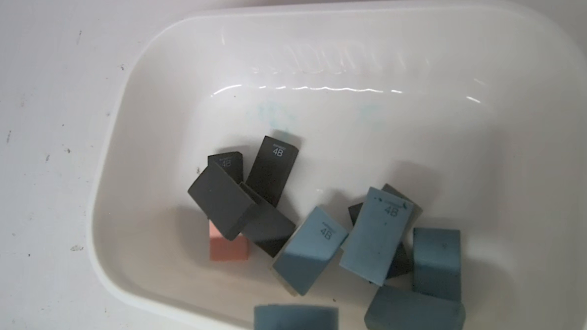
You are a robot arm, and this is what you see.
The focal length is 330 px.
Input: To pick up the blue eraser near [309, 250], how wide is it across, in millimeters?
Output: ~26 millimeters
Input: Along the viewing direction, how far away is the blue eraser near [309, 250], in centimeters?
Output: ~19.6 centimeters
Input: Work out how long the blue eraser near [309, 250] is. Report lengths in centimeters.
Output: ~4.5 centimeters
